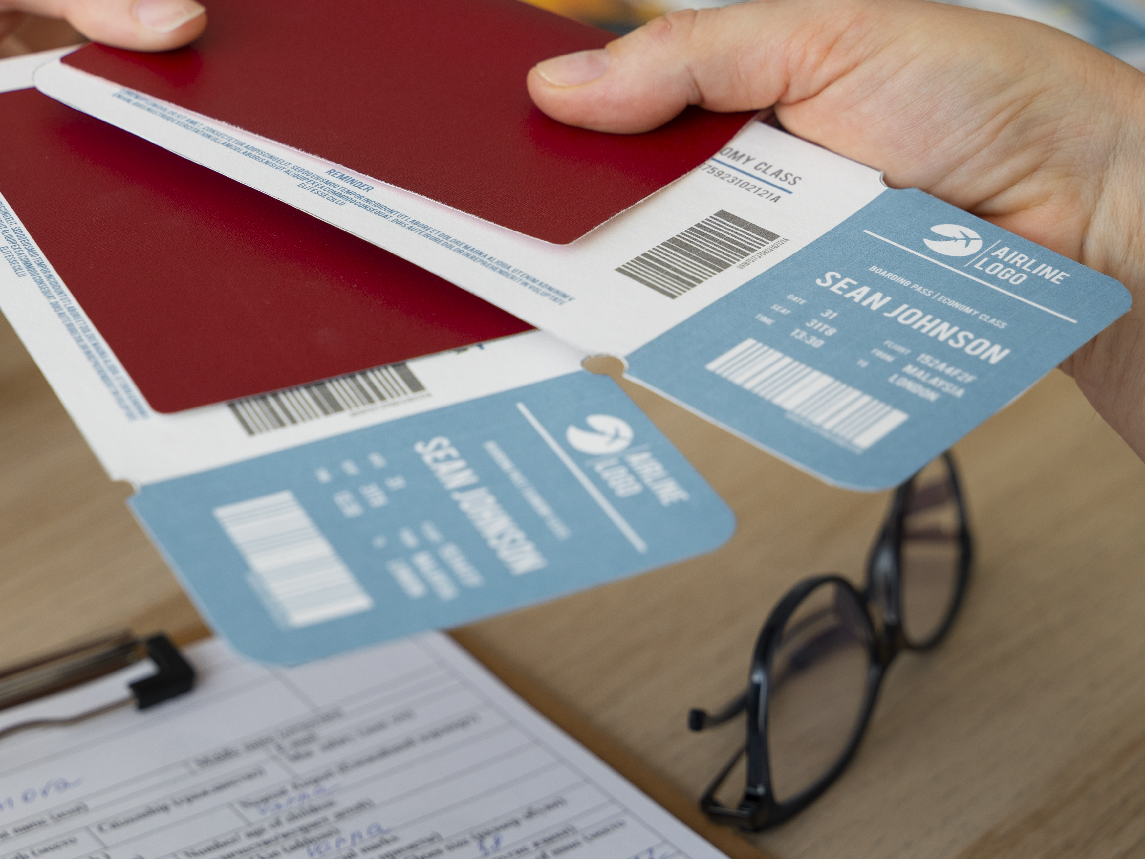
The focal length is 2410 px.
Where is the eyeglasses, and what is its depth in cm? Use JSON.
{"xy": [839, 655], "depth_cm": 50.6}
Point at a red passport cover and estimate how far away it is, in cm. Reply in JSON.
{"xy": [406, 85], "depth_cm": 49.2}
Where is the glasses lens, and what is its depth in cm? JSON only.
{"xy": [817, 689], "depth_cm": 50.1}
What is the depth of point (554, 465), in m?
0.411
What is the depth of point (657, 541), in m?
0.396
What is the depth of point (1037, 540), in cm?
55.5
